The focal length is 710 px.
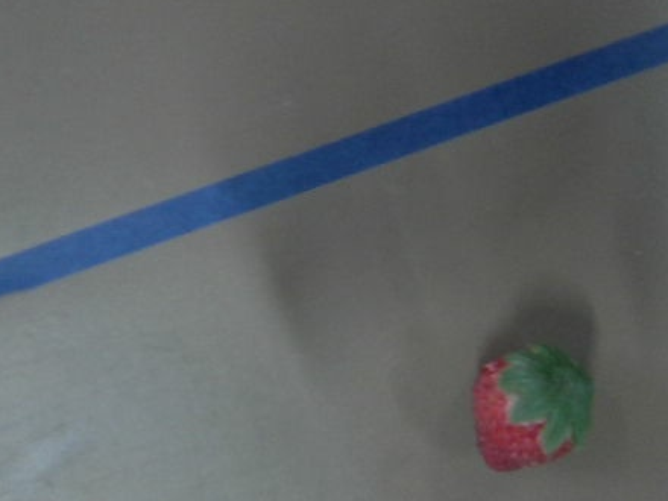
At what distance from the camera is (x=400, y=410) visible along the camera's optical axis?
206mm

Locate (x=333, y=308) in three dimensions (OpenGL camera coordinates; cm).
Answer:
(0.0, -1.6, -19.8)

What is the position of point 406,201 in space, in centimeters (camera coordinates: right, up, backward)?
(2.0, 1.4, -19.4)

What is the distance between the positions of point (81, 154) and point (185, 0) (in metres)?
0.047

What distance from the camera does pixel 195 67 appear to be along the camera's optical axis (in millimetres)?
183

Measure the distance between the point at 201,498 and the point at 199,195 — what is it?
8.9 cm

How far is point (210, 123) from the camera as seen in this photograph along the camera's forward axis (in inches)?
7.32

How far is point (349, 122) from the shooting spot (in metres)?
0.189

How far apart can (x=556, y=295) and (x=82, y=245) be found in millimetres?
133

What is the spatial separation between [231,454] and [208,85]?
0.103 meters

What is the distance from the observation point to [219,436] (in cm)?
20.2

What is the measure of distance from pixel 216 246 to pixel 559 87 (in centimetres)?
10.3

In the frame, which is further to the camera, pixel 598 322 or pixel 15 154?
pixel 598 322

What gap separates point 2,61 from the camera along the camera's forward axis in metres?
0.178

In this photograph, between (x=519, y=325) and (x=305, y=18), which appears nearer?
(x=305, y=18)

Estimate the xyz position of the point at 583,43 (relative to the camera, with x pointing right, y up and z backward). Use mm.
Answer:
(68, 56, -191)

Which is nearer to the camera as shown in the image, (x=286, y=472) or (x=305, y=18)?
(x=305, y=18)

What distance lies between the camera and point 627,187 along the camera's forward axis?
0.200 m

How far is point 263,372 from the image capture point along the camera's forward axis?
19.9cm

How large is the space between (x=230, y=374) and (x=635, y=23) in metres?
0.148

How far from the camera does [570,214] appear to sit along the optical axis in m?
0.200
